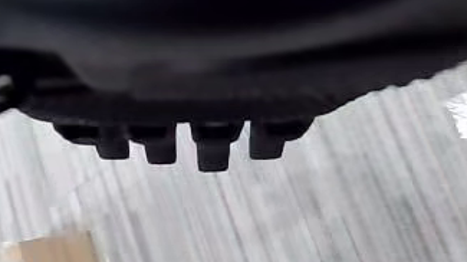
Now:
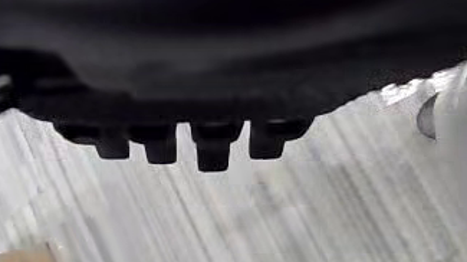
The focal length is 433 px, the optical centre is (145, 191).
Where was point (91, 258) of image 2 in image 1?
[130, 253]
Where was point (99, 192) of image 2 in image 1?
[145, 187]
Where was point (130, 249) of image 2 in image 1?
[169, 251]
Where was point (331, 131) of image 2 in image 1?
[399, 160]
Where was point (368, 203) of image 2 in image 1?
[430, 240]
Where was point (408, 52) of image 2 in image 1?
on the gripper
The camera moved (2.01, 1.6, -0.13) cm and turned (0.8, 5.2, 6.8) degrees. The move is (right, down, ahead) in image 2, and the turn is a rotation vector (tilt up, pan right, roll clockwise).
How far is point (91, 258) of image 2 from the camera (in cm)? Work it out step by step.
Same point in image 1: (130, 253)
Lens distortion: small
With the camera's turn undone = (130, 253) rotated by (-0.8, -5.2, -6.8) degrees = (98, 263)
Disparity in x = 98 − 91 = 7 px, too small to triangulate
Estimated depth ≈ 115.8 cm
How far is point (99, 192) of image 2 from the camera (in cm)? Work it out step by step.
Same point in image 1: (145, 187)
Lens distortion: small
With the camera's turn undone = (145, 187) rotated by (-0.8, -5.2, -6.8) degrees = (106, 195)
Disparity in x = 106 − 99 = 7 px, too small to triangulate
Estimated depth ≈ 106.4 cm
